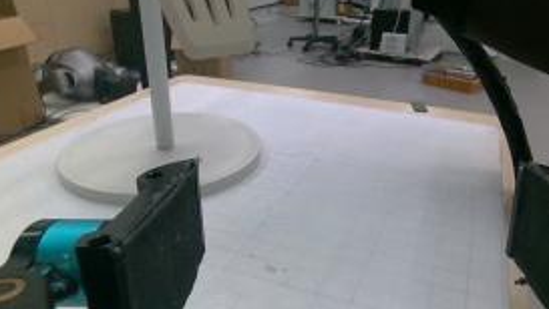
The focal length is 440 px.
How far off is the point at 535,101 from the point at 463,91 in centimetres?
49.8

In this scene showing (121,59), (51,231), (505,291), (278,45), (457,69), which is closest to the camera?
(51,231)

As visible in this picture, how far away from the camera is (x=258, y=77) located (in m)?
3.07

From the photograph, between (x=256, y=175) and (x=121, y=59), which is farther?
(x=121, y=59)

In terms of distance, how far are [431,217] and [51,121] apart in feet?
7.60

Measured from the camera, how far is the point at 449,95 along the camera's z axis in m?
2.73

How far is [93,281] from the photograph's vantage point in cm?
6.2

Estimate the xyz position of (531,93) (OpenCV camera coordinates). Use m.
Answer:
(1.827, -0.437, 2.945)

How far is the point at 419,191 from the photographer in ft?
1.35

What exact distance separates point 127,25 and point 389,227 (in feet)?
10.07

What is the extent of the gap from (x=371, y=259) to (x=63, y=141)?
38.9 centimetres

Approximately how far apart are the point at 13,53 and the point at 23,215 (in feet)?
6.70

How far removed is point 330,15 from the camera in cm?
445.5

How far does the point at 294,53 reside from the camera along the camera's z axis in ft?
12.15

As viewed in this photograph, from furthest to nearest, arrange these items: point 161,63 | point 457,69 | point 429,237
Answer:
point 457,69 > point 161,63 > point 429,237

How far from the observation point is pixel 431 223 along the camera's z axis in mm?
364

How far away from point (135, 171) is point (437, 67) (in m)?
3.06

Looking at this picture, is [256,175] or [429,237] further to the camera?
[256,175]

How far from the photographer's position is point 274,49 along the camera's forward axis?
3743mm

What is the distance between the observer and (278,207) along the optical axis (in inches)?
15.44

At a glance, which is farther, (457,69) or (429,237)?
(457,69)

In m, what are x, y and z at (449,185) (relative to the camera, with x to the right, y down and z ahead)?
(0.176, 0.031, 0.423)

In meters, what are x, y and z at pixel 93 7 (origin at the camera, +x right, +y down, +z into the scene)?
(-1.236, -1.017, 3.149)
